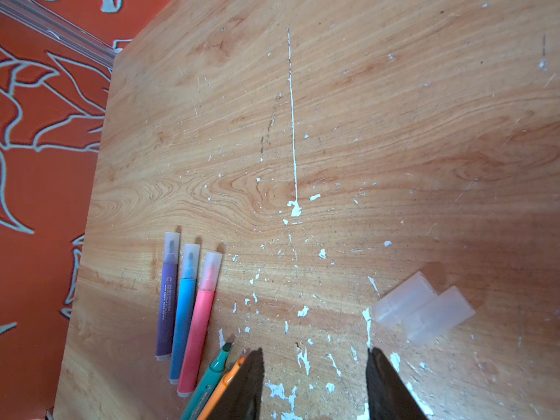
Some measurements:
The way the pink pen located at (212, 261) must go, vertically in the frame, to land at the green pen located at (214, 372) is down.
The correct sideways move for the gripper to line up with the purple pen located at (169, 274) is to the left.
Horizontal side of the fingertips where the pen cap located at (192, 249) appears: left
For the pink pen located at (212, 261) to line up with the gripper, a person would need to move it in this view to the right.
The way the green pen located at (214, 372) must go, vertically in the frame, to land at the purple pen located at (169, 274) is up.
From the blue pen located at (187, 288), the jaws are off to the right as seen in the photo.
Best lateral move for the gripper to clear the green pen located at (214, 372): right.
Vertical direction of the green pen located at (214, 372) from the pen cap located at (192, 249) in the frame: down
